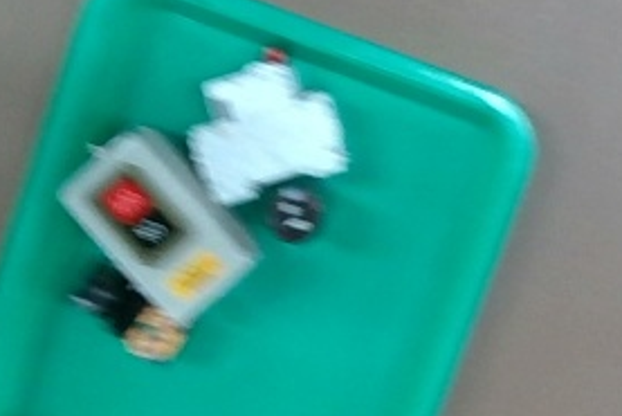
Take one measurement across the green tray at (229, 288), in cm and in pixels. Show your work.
Real span ≈ 26.5 cm
Edges: (14, 215), (456, 366)
Span in the image = √((456 − 14)² + (366 − 215)²) = 467 px
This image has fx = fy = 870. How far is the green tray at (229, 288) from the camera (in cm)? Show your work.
Depth = focal length × real span / span in the image = 870 × 26.5 / 467 = 49.4 cm
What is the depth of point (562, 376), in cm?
54.0
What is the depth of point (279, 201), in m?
0.467
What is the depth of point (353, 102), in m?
0.510
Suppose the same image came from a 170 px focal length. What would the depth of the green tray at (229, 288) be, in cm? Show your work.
Depth = focal length × real span / span in the image = 170 × 26.5 / 467 = 9.6 cm
